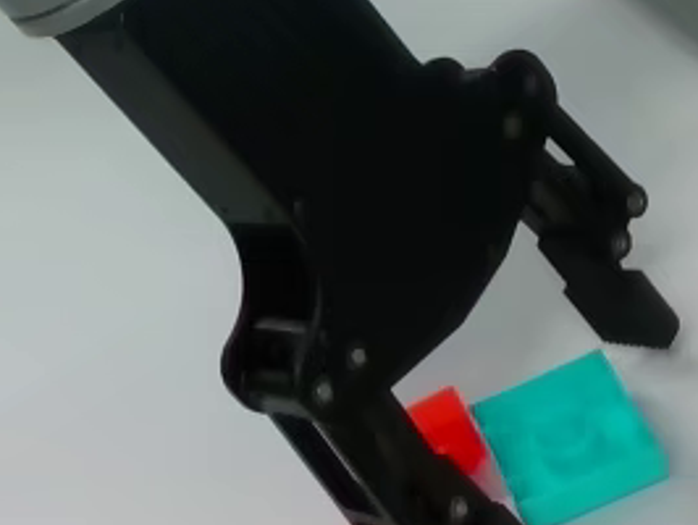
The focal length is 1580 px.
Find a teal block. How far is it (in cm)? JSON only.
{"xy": [578, 437], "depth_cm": 33.7}
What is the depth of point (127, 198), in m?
0.496
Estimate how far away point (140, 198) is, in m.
0.492
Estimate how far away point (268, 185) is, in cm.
25.9
